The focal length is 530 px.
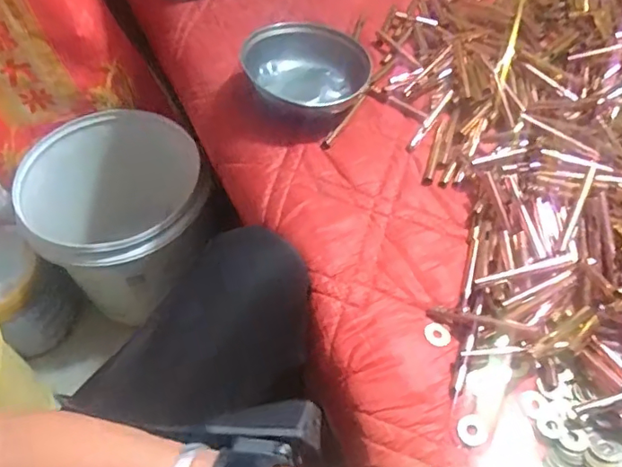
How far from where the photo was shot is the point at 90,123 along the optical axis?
2.927ft

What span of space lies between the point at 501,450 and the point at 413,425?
0.221 feet

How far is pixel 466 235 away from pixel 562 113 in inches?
7.14

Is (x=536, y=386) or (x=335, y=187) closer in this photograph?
(x=536, y=386)

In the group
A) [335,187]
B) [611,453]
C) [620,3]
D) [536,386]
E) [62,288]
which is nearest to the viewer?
[611,453]

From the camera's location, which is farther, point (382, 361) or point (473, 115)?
point (473, 115)

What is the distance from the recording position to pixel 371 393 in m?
0.420

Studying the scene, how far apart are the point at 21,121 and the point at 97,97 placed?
0.411ft

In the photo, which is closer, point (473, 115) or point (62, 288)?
point (473, 115)

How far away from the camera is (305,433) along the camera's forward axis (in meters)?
0.343

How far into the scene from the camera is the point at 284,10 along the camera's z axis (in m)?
0.733

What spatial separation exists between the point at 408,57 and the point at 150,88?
0.464m

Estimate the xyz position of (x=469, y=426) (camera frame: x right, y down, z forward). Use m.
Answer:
(0.122, 0.148, 0.405)

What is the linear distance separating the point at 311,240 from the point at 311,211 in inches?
1.40

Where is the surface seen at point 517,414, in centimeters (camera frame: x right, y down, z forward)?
(16.1, 14.1, 40.9)

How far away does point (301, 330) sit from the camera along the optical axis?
18.57 inches

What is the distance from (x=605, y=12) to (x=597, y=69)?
0.444ft

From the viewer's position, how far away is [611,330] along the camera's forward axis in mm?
451

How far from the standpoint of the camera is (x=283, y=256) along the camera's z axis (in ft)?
1.536

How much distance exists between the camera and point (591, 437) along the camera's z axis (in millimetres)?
390

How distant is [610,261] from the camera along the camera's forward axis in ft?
1.482

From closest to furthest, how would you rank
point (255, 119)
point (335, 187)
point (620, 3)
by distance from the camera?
point (335, 187) → point (255, 119) → point (620, 3)

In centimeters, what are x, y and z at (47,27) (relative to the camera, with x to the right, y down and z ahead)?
(-37.3, -29.2, 76.9)
